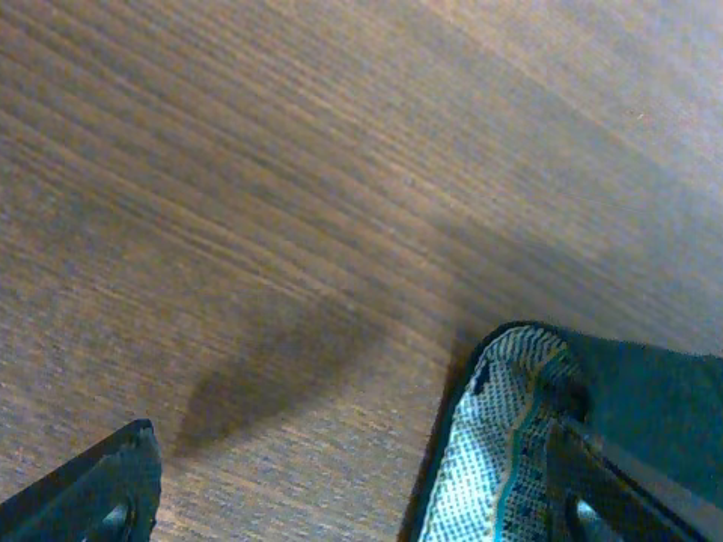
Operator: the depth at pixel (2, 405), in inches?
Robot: 3.9 in
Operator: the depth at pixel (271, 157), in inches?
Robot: 5.1 in
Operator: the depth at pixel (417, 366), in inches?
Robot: 5.2 in
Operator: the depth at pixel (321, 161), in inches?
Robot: 5.3 in
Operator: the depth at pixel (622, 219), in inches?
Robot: 6.8 in
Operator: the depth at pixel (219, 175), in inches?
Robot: 4.9 in
